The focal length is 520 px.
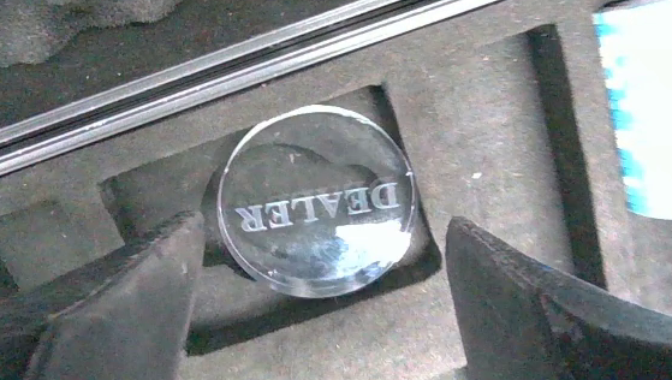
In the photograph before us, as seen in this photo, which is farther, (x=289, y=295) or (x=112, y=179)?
(x=289, y=295)

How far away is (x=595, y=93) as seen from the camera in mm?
156

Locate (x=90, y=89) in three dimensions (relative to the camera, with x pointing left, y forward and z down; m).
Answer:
(0.066, 0.137, -0.027)

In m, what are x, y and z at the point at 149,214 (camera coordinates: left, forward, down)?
(0.061, 0.169, 0.008)

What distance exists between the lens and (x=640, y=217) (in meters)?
0.20

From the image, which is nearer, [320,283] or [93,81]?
[93,81]

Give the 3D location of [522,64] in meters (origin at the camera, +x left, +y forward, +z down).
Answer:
(-0.062, 0.172, -0.042)

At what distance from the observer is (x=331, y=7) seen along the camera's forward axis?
0.14 m

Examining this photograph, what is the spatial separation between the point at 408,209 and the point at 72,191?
0.337 feet

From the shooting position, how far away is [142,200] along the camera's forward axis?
6.58 inches

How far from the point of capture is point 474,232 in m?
0.13

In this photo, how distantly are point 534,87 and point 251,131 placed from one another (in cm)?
9.6

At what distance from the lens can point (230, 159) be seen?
0.16 meters

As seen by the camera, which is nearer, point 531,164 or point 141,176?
point 141,176

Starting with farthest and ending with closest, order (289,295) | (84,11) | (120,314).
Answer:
(289,295)
(84,11)
(120,314)

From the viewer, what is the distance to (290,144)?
16.3cm

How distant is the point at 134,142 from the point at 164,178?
0.02 meters

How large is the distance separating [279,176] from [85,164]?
2.24 inches

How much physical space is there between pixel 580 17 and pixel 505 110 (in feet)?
0.13

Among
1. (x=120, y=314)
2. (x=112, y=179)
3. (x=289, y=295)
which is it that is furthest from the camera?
(x=289, y=295)

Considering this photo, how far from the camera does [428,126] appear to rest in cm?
15.5

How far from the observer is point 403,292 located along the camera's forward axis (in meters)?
0.17

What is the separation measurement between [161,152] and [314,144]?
0.05m
